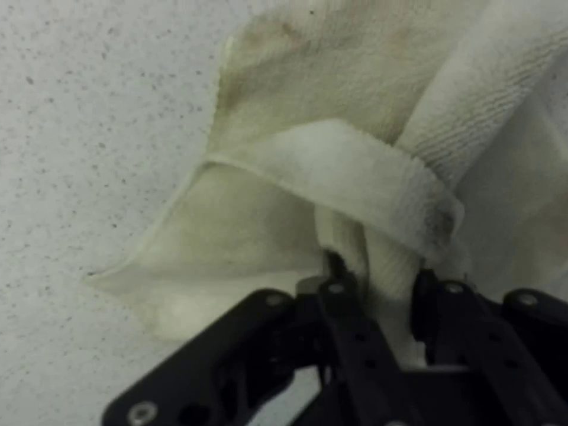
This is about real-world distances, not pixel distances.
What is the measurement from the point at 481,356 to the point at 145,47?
0.154m

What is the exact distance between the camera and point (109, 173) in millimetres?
191

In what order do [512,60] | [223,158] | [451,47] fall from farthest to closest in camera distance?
[223,158] → [451,47] → [512,60]

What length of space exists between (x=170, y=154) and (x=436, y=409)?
14.4cm

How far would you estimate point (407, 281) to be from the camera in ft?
0.470

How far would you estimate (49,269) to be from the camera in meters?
0.214

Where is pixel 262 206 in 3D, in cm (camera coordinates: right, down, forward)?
(-0.9, -0.3, 18.5)

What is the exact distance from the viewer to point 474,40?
0.144 metres

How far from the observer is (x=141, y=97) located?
0.176m

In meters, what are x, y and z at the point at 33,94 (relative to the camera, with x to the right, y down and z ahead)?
(-0.101, -0.048, 0.176)

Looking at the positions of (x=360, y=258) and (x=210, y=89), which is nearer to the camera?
(x=360, y=258)

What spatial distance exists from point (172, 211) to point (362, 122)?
0.301ft

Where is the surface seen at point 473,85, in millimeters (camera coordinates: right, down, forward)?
(62, -41, 141)

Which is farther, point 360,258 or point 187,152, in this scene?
point 187,152

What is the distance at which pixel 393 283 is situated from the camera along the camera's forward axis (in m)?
0.143

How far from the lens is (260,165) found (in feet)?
0.549

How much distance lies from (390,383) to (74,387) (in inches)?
9.09

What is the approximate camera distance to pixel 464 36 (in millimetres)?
153

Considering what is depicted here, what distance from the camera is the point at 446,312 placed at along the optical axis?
11.6 cm

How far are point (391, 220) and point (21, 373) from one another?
229 mm

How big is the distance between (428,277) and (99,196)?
144 millimetres

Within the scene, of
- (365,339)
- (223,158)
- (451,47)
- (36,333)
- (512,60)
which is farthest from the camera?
(36,333)
